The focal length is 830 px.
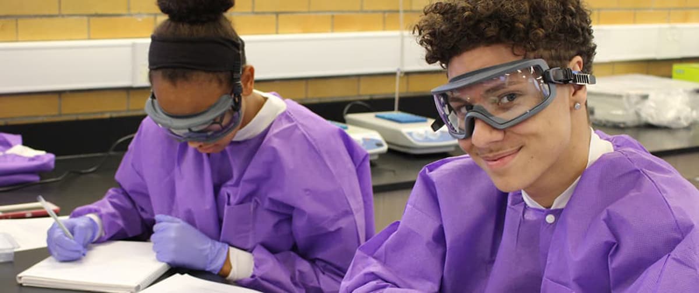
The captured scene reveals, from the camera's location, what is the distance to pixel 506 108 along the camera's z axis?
4.61ft

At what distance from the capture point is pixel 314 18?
3.40m

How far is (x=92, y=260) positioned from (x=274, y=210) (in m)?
0.45

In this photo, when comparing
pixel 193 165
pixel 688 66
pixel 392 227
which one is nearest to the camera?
pixel 392 227

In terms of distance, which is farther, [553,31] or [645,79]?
[645,79]

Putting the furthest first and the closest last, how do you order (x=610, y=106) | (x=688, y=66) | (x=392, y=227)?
(x=688, y=66)
(x=610, y=106)
(x=392, y=227)

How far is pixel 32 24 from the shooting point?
2.85 meters

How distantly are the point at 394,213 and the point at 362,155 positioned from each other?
619mm

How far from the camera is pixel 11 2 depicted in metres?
2.80

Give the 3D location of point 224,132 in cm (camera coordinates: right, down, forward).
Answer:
(-30, -3, 197)

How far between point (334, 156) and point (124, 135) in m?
1.26

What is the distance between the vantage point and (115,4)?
2.98 m

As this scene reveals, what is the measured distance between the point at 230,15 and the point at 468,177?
170 cm

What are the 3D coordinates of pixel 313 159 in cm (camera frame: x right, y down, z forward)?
(-9, 3, 206)

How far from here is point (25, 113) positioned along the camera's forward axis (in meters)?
2.89

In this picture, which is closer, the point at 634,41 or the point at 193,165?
the point at 193,165

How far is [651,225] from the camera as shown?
1347 mm

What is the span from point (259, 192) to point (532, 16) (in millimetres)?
924

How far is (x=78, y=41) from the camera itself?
2895 millimetres

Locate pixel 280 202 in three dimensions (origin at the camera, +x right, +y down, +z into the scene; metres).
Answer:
(-0.17, 0.14, 2.04)

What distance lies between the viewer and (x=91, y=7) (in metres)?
2.94

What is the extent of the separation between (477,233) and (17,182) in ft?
5.25
